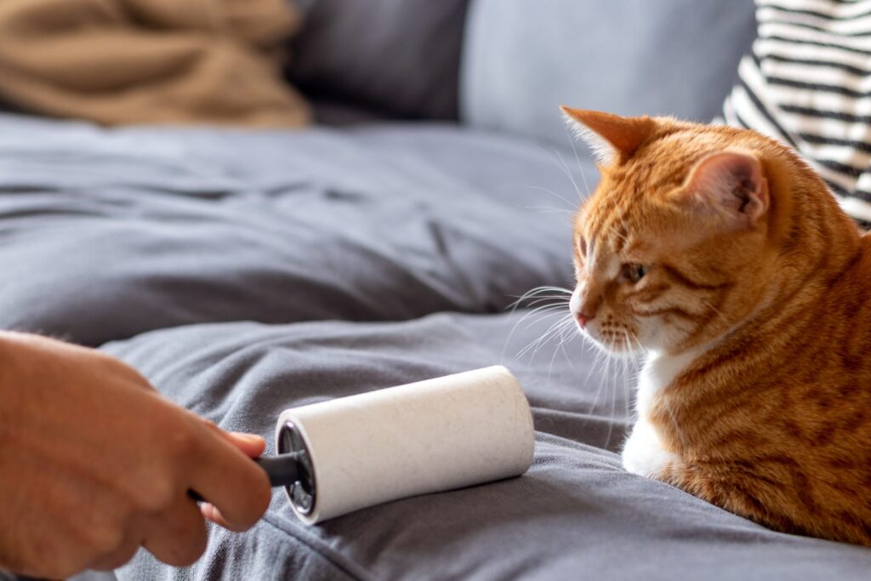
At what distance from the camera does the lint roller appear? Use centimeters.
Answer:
56.2
